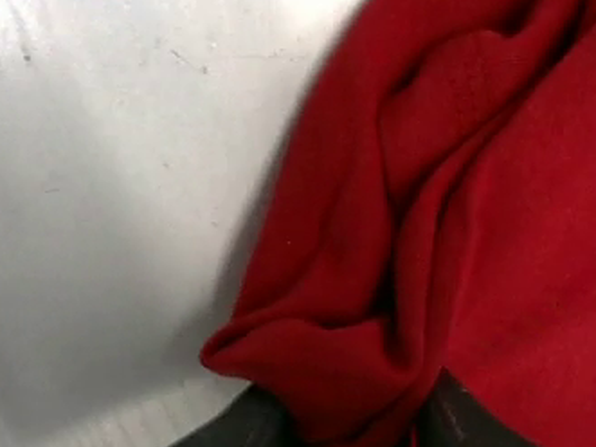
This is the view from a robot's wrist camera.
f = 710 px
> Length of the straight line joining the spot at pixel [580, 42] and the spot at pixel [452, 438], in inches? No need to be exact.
around 4in
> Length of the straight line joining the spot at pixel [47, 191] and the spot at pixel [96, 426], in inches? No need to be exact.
around 2in
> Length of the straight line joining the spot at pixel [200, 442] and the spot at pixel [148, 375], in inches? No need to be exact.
around 2in
